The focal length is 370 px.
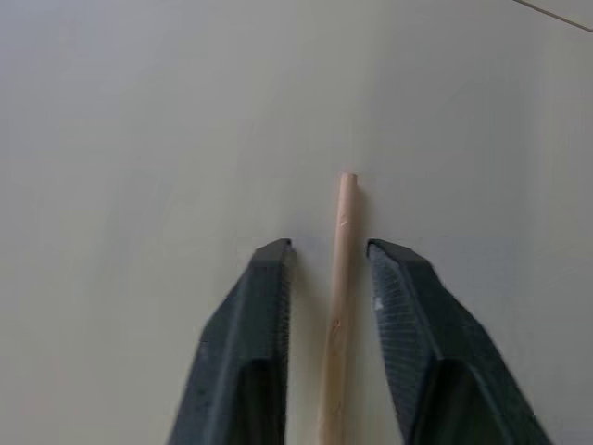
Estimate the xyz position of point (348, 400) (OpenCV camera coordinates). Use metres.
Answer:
(0.014, 0.046, 0.095)

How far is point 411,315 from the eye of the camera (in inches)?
2.59

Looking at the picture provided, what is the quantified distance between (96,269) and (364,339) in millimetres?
77

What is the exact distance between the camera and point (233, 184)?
109mm

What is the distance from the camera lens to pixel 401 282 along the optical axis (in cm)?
7.3

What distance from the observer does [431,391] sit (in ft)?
0.200

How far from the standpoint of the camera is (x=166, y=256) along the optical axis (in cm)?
10.5

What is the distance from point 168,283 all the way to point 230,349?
4.9 cm

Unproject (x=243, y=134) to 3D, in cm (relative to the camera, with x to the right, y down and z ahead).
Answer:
(-1.6, -2.7, 11.2)

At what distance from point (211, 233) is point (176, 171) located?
0.022 metres

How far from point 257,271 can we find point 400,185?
0.057 m

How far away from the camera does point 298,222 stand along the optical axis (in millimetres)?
107

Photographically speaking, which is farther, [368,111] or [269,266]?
[368,111]

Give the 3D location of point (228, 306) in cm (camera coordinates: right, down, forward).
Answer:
(-1.3, 1.6, 7.0)

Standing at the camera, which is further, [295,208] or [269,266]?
[295,208]

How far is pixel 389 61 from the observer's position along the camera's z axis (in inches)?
4.73

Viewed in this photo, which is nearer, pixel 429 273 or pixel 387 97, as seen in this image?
pixel 429 273

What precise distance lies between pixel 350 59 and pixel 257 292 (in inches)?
3.42

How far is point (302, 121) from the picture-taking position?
0.114m

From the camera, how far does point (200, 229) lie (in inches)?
4.18
